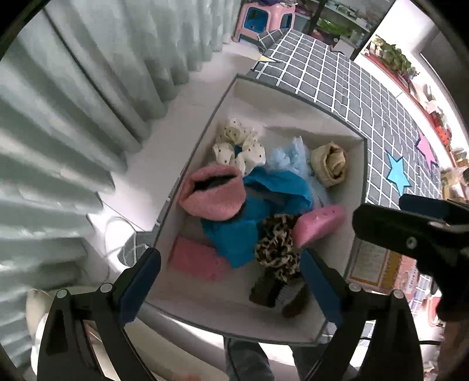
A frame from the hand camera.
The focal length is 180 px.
which one closer to camera, the grey checked bedcover or the pink fuzzy sock at column 212, row 196? Answer: The pink fuzzy sock is nearer.
which one closer to camera, the pink sponge roller or the beige rolled sock at column 329, row 163? Answer: The pink sponge roller is nearer.
which one closer to camera, the dotted cream scrunchie at column 239, row 146 or the leopard scrunchie at column 277, row 246? Answer: The leopard scrunchie is nearer.
which one closer to camera, the flat pink sponge or the white box? Answer: The white box is nearer.
